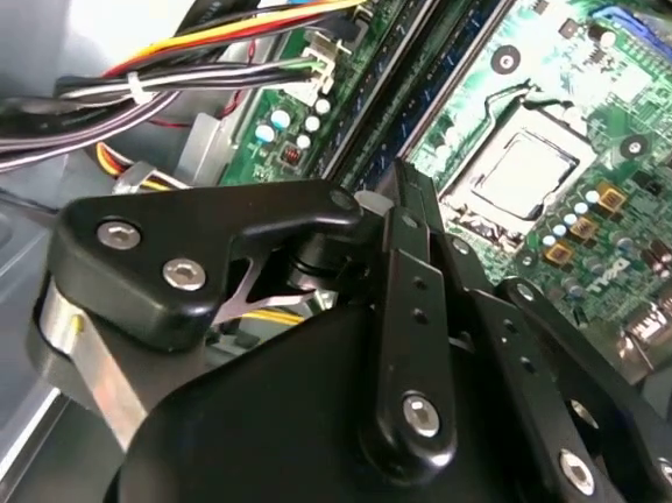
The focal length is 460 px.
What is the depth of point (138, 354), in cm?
6.9
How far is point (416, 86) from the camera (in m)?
0.185
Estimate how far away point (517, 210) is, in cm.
21.8
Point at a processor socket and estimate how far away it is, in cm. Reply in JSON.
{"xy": [531, 158], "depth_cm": 20.5}
